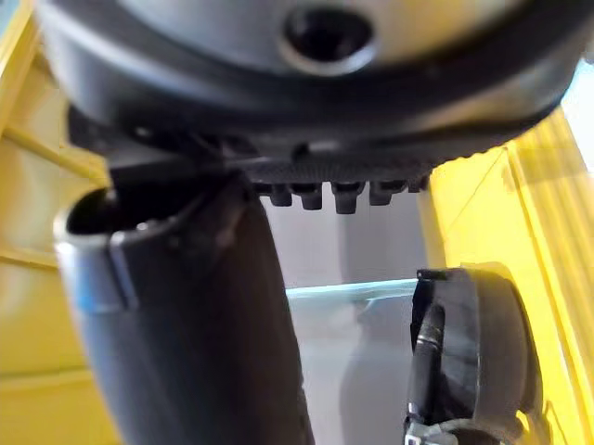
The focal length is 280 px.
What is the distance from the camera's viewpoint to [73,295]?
4.8 cm

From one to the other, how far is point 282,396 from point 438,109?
77mm

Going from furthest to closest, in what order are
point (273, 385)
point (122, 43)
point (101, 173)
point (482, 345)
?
point (482, 345) → point (101, 173) → point (273, 385) → point (122, 43)

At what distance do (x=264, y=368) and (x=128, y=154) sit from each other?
5.7 cm

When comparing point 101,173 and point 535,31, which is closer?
point 535,31

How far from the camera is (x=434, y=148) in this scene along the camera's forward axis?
6.3 cm

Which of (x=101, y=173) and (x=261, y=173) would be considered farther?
(x=101, y=173)

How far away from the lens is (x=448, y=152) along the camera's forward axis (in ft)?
0.214

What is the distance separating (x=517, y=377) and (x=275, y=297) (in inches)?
8.09

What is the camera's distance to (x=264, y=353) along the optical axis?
0.219 ft

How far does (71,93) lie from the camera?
5.5cm

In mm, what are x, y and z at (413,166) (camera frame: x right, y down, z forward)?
(27, -15, 69)

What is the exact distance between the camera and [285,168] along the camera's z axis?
0.068m

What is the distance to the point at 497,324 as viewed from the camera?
195 mm

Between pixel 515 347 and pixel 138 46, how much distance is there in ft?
0.819

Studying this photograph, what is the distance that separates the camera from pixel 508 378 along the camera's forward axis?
0.605ft

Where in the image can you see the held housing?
(473, 352)

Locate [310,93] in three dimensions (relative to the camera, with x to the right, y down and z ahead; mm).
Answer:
(1, -25, 53)
